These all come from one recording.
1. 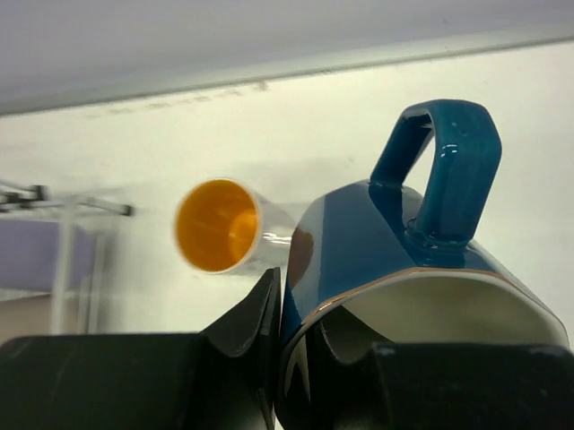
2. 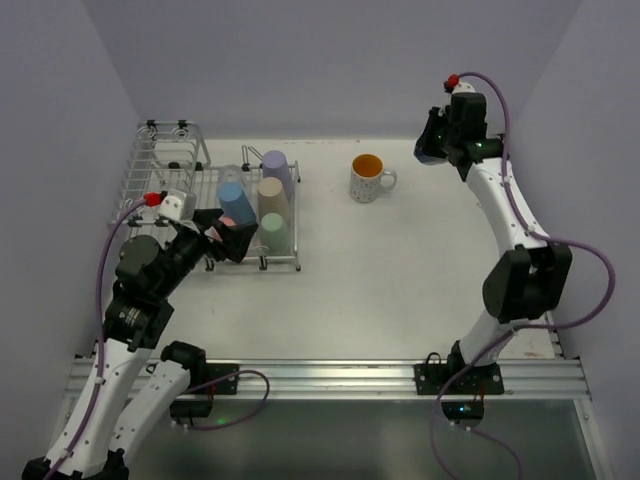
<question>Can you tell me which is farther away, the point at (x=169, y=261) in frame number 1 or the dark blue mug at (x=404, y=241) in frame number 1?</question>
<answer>It would be the point at (x=169, y=261) in frame number 1.</answer>
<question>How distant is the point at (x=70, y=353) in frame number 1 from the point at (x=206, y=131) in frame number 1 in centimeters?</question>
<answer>The distance is about 45.7 cm.</answer>
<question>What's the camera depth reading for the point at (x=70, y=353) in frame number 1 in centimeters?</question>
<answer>Estimated at 3.2 cm.</answer>
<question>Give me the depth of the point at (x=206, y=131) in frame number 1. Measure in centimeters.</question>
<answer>It's 46.1 cm away.</answer>
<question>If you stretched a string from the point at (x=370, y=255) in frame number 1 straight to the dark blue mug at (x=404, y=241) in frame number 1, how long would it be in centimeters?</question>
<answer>About 1.0 cm, straight-line.</answer>
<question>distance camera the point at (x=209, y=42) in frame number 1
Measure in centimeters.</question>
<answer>43.7 cm.</answer>
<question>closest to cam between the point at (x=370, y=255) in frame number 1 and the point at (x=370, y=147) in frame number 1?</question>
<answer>The point at (x=370, y=255) in frame number 1, it seems.</answer>
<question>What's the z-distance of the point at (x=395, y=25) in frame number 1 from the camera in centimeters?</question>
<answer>39.5 cm or so.</answer>
